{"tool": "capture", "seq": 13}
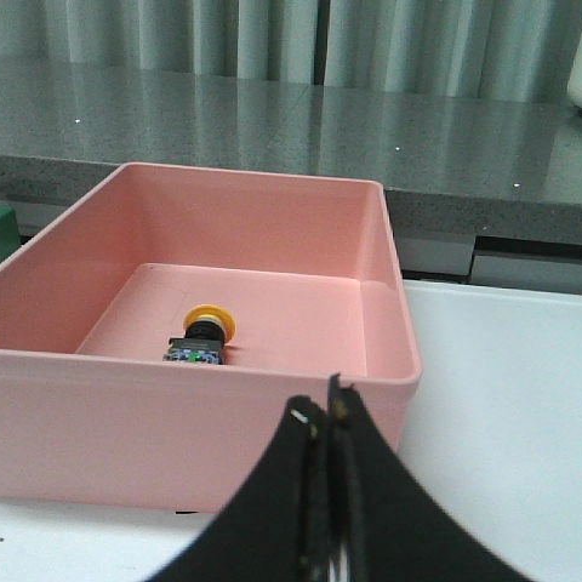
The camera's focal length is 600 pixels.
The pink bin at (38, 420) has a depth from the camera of two hundred ninety-one millimetres.
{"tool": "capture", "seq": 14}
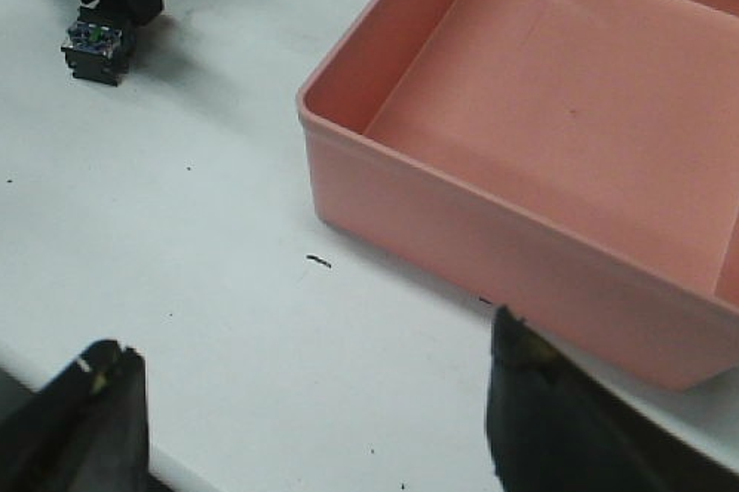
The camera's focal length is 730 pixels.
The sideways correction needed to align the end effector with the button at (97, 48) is one hundred thirty-four millimetres to the left.
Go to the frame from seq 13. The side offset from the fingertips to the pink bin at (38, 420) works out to one hundred thirty-eight millimetres to the left.
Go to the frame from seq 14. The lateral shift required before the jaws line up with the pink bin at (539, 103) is one hundred fifty-one millimetres to the right.
